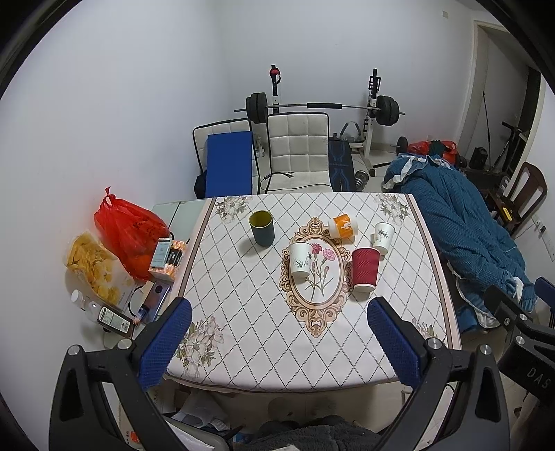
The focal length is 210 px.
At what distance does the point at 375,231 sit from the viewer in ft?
2.15

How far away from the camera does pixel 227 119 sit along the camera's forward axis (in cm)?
187.7

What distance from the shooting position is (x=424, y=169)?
4.772 feet

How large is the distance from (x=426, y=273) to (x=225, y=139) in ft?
4.25

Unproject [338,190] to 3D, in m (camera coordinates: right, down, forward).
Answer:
(0.507, -0.383, 1.744)

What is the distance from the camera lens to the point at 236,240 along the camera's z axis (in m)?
0.73

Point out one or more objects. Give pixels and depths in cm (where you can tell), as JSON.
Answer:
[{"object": "red ribbed cup", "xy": [364, 269], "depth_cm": 54.8}, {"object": "blue quilt", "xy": [465, 229]}, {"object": "orange cup", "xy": [342, 226], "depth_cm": 64.9}, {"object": "snack bag", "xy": [95, 267]}, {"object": "red plastic bag", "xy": [128, 231], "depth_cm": 59.2}, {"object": "dark green cup", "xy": [262, 228], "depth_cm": 62.4}]

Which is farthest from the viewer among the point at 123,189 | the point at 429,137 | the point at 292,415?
the point at 429,137

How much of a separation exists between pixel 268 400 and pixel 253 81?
105.56 inches

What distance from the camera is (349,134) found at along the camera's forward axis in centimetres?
223.8

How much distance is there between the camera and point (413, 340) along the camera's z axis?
72 mm

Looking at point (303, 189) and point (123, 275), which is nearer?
point (123, 275)

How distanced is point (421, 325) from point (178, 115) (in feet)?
4.99

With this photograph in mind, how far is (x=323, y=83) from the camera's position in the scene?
1794 millimetres

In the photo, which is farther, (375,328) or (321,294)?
(321,294)

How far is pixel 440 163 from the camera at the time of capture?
153.9 centimetres

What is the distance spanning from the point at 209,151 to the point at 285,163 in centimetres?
53.2

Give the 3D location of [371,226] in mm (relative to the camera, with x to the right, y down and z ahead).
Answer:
(335, -36, 722)
